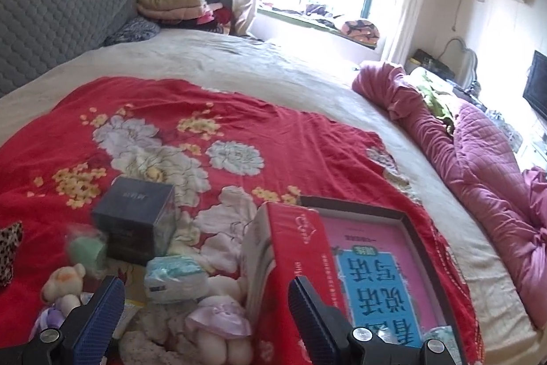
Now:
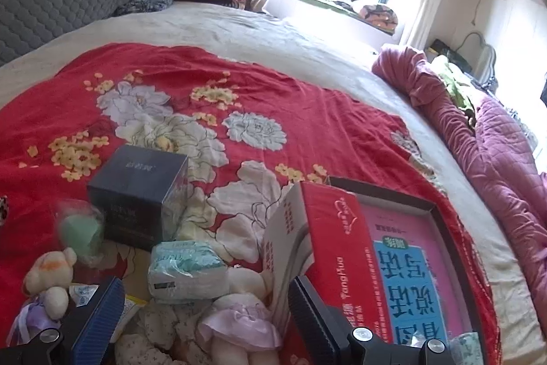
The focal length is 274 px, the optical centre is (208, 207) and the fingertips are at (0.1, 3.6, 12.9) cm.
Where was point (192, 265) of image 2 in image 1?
[179, 272]
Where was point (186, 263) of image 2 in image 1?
[174, 271]
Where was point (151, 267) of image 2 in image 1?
[146, 275]
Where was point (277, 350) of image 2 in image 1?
[250, 338]
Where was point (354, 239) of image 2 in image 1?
[313, 248]
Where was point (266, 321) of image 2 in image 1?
[240, 315]
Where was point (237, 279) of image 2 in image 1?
[215, 284]
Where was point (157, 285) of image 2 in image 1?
[152, 288]
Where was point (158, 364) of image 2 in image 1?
[154, 354]
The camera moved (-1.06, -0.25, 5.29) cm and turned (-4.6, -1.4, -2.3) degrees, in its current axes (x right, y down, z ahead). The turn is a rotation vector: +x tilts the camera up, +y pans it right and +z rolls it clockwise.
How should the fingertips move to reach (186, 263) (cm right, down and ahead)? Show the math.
Match in image 1: (174, 271)
Lens distortion: small
With the camera's turn undone = (174, 271) rotated by (4.6, 1.4, 2.3) degrees = (179, 247)
Parallax in y = 247 − 263 = -16 px
Pixels from centre = 247 − 207 = 40 px
Depth = (focal length × move down − pixels from centre × move ahead) ÷ parallax = (274 × (-0.25) − 40 × 5.29) ÷ (-16) = (-68.5 − 211.6) ÷ (-16) = -280.1 ÷ (-16) = 17.5 cm
Right of the camera = (x − centre x) × depth ÷ focal length = (186 − 208) × 17.5 ÷ 274 = -1.4 cm
Down from the camera = (y − centre y) × depth ÷ focal length = (263 − 207) × 17.5 ÷ 274 = 3.6 cm
From the fingertips = (right, down, depth) − fingertips = (-1.4, 3.6, 17.5) − (0.1, 3.6, 12.9) = (-1.5, 0.0, 4.6) cm
Between the fingers? no
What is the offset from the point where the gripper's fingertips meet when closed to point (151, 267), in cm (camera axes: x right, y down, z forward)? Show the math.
Match in image 1: (146, 275)
Lens distortion: too large to triangulate
Depth ≈ 17.8 cm
Right of the camera = (x − centre x) × depth ÷ focal length = (151 − 208) × 17.8 ÷ 274 = -3.7 cm
Down from the camera = (y − centre y) × depth ÷ focal length = (267 − 207) × 17.8 ÷ 274 = 3.9 cm
From the fingertips = (right, down, depth) − fingertips = (-3.7, 3.9, 17.8) − (0.1, 3.6, 12.9) = (-3.8, 0.3, 4.9) cm
Between the fingers? no
